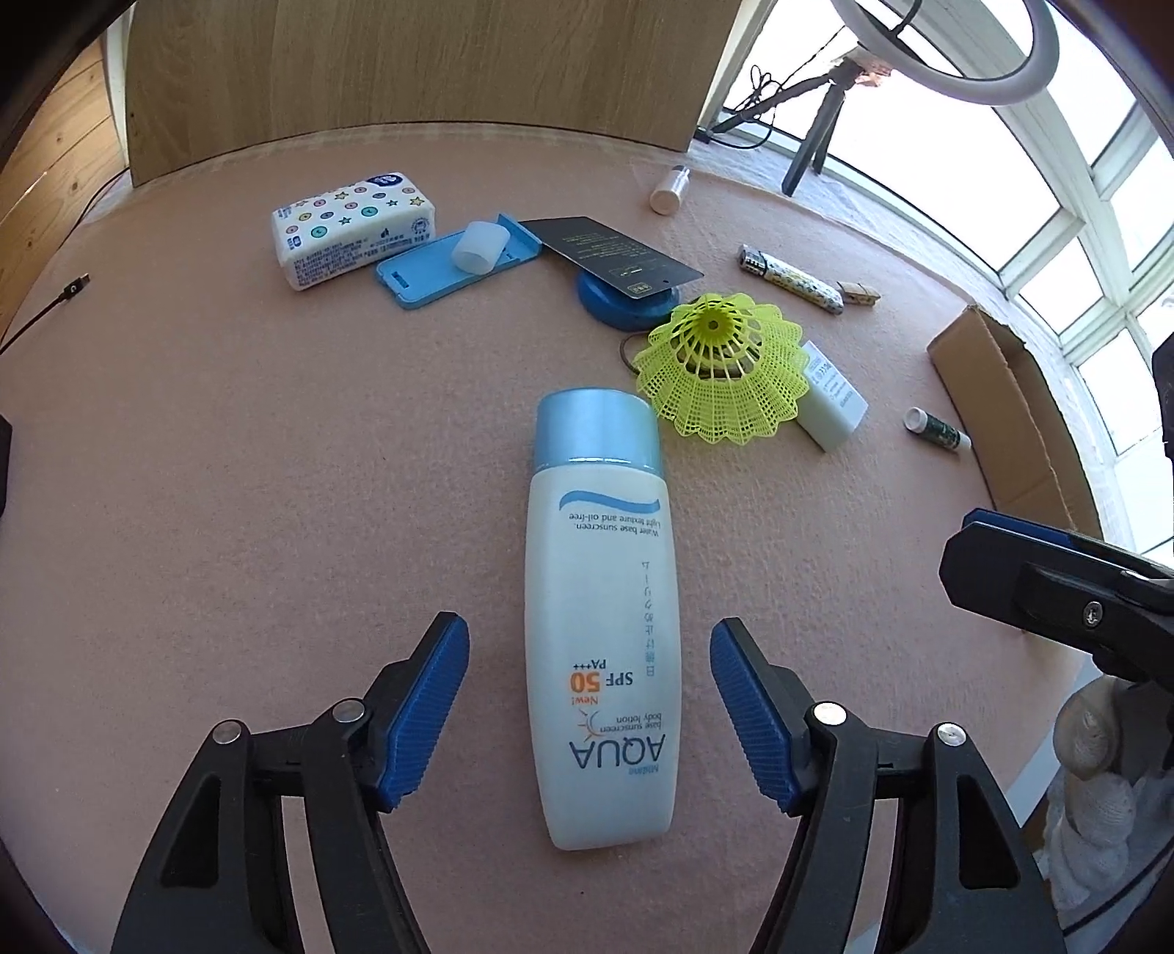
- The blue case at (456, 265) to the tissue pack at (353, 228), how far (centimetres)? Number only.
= 6.3
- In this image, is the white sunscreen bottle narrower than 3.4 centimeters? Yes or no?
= no
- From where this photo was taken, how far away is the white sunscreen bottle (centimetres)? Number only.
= 13.6
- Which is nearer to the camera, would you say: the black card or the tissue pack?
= tissue pack
